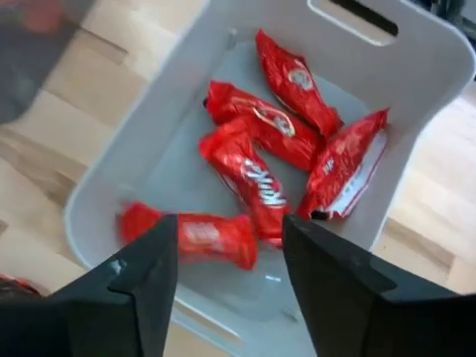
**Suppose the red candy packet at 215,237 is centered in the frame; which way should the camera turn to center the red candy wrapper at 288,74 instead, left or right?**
right

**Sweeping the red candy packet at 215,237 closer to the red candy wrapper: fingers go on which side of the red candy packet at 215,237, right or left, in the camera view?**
left

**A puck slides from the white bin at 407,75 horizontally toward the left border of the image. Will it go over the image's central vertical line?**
yes

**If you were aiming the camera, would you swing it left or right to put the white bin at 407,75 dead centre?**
right

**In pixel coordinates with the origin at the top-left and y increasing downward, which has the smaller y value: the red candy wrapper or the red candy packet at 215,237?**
the red candy wrapper

